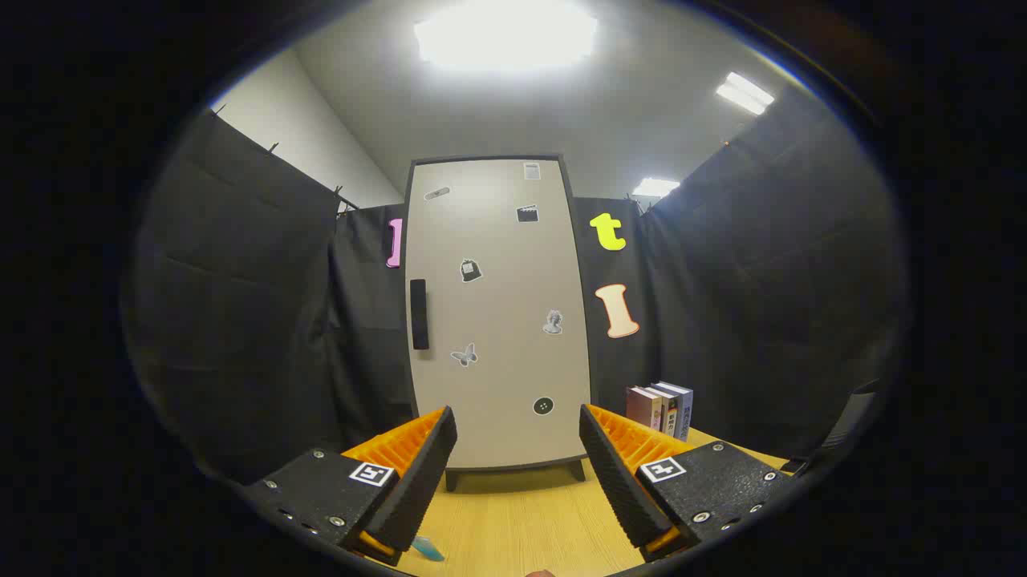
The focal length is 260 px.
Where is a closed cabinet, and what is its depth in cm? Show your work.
Location: (498, 320)
Edge pixels: (410, 319), (582, 306)
Size in the image = sqrt((582 - 410)^2 + (319 - 306)^2) = 172 px
Actual size ≈ 33.6 cm
Depth = focal length * actual size / size in the image = 260 * 33.6 / 172 = 50.8 cm
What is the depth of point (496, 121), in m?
1.87
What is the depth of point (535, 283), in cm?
51.0
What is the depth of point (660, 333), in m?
1.09
